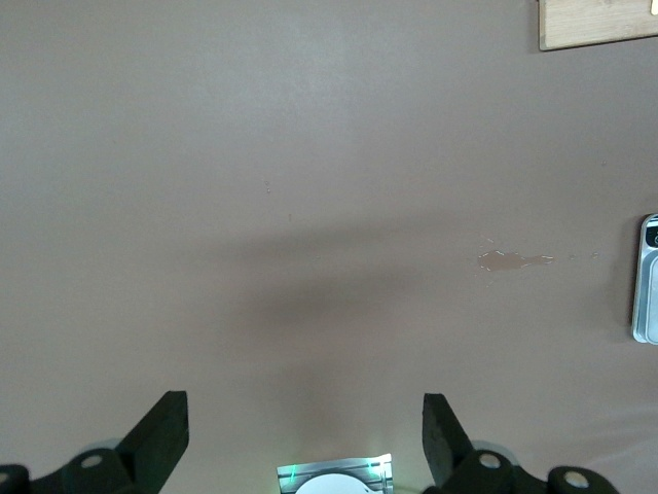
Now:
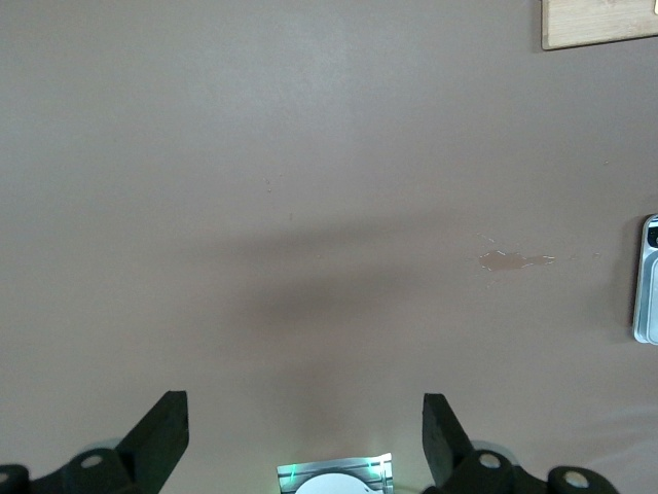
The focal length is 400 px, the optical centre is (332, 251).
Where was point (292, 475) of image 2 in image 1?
[292, 476]
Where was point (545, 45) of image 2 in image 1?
[542, 46]
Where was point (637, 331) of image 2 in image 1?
[636, 331]
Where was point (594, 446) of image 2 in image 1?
[594, 446]
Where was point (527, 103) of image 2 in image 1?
[525, 103]
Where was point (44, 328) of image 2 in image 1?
[45, 329]
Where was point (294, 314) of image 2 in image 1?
[293, 314]
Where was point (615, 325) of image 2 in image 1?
[614, 325]
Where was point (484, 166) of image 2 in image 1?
[482, 166]
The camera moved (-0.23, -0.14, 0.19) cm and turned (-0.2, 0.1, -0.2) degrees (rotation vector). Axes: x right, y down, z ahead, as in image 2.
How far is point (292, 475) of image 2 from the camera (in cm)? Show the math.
Same point in image 1: (292, 476)
Lens distortion: small
Without the rotation = (292, 476) rotated by (0.2, -0.1, 0.2) degrees = (291, 474)
Disparity in x = 291 − 292 = -1 px, too small to triangulate
Depth ≈ 68.4 cm
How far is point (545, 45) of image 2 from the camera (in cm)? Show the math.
Same point in image 1: (542, 46)
Lens distortion: small
Without the rotation = (542, 46) rotated by (0.2, -0.1, 0.2) degrees = (542, 45)
Disparity in x = 542 − 545 = -3 px, too small to triangulate
Depth ≈ 50.7 cm
